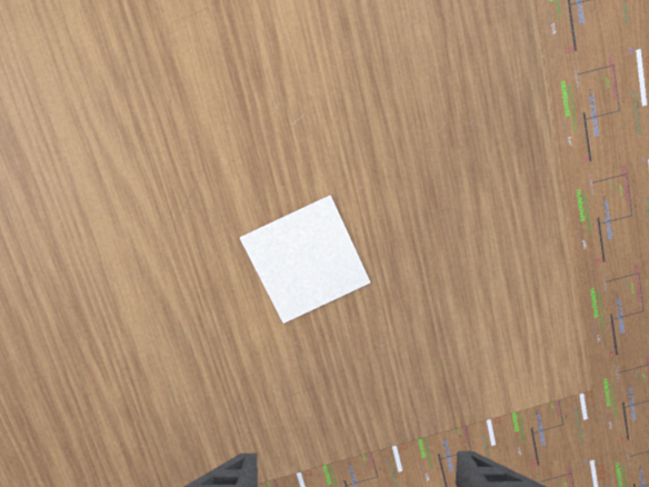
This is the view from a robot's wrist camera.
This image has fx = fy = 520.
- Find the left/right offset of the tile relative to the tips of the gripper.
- left 2.1 centimeters
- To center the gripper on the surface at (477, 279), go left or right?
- right
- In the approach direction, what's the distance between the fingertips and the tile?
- about 28.4 centimeters
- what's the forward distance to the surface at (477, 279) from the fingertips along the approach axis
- about 29.5 centimeters
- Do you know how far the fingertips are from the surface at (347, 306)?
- about 29.3 centimeters
